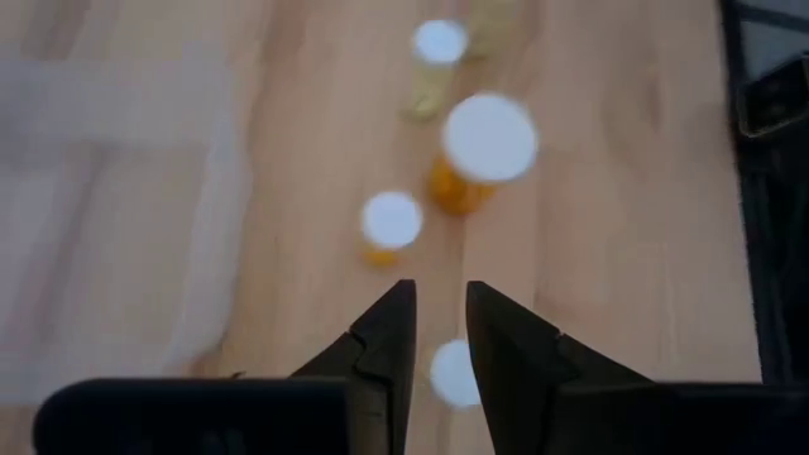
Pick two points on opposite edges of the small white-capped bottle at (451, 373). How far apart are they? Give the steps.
Physical size ~ 3.4 cm
Endpoints: (445, 344), (459, 407)
Size in the image = sqrt((459 - 445)**2 + (407 - 344)**2) = 65 px
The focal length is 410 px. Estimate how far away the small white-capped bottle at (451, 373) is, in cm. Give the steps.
Depth = focal length * physical size / size in the image = 410 * 3.4 / 65 = 21.4 cm
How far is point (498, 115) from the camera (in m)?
0.20
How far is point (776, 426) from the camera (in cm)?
3.6
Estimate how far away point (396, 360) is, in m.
0.07
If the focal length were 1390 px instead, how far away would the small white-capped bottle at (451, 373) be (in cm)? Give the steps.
Depth = focal length * physical size / size in the image = 1390 * 3.4 / 65 = 72.7 cm
